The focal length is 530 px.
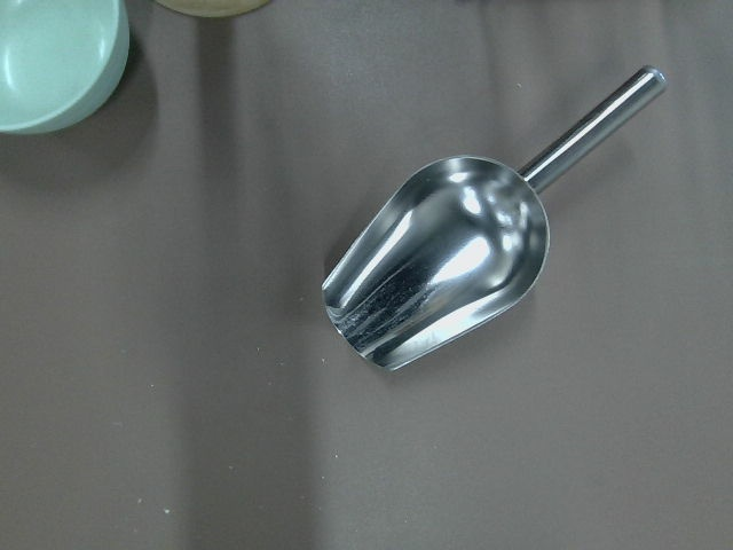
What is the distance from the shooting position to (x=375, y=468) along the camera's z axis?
0.346m

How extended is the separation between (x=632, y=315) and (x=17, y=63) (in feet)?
1.450

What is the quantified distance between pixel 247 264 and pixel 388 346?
109mm

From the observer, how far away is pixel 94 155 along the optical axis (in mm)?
359

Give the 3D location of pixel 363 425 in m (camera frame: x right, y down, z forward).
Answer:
(-0.003, 0.100, 0.347)

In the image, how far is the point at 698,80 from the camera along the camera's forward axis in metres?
0.349

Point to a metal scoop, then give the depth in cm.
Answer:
(441, 273), 33.0 cm

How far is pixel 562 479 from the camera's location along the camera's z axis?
1.122 ft

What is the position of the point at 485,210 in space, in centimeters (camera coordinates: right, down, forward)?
(7.2, -3.9, 32.6)

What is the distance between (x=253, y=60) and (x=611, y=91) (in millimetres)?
240

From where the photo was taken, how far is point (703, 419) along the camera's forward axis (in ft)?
1.118

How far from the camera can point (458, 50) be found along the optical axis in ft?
1.164

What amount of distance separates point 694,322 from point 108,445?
1.291 feet

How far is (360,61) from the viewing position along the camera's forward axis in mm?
356

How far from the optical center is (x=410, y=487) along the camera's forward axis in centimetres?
34.5
